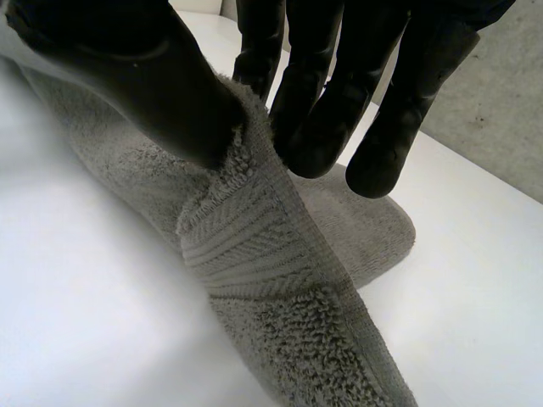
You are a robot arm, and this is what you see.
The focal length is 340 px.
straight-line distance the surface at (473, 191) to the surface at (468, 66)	25.5 centimetres
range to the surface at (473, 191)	56.3 centimetres
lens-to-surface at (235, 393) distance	20.5 centimetres
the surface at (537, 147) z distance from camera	60.1 centimetres
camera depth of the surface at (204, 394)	19.9 centimetres
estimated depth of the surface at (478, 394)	26.0 centimetres
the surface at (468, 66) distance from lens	63.5 centimetres
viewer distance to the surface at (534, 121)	59.3 centimetres
